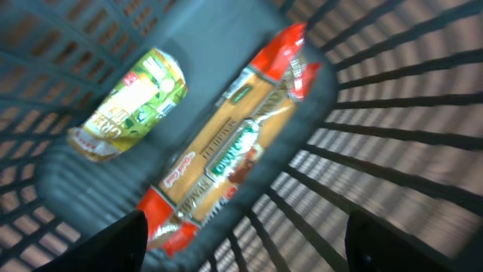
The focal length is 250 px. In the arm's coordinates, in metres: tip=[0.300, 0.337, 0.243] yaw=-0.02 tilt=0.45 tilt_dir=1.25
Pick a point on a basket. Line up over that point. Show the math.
Basket: pixel (373, 153)
Going straight down, the gripper lands at: (218, 161)
Offset right in the image ≈ 0.126 m
Offset up in the image ≈ 0.018 m
Image right, in the arm's axes = (cos(yaw), sin(yaw)) = (cos(-0.02), sin(-0.02)) = (1.000, -0.020)
Image up, in the arm's axes = (-sin(yaw), cos(yaw)) = (0.020, 1.000)
Move = offset right × image right + offset up × image up = 0.126 × (1.000, -0.020) + 0.018 × (0.020, 1.000) = (0.126, 0.015) m
Goal = tip + move = (0.300, 0.337) + (0.126, 0.015) = (0.426, 0.352) m
Distance to move = √(0.126² + 0.015²) = 0.127 m
Lined up to begin with (within 0.02 m)? 0.127 ≥ 0.02, so no
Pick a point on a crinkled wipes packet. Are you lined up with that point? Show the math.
Crinkled wipes packet: pixel (149, 91)
Going straight down, the gripper lands at: (218, 161)
Offset right in the image ≈ -0.075 m
Offset up in the image ≈ 0.076 m
Image right, in the arm's axes = (cos(yaw), sin(yaw)) = (cos(-0.02), sin(-0.02)) = (1.000, -0.020)
Image up, in the arm's axes = (-sin(yaw), cos(yaw)) = (0.020, 1.000)
Move = offset right × image right + offset up × image up = -0.075 × (1.000, -0.020) + 0.076 × (0.020, 1.000) = (-0.073, 0.077) m
Goal = tip + move = (0.300, 0.337) + (-0.073, 0.077) = (0.227, 0.414) m
Distance to move = √((-0.073)² + 0.077²) = 0.106 m
Lined up (within 0.02 m)? 0.106 ≥ 0.02, so no
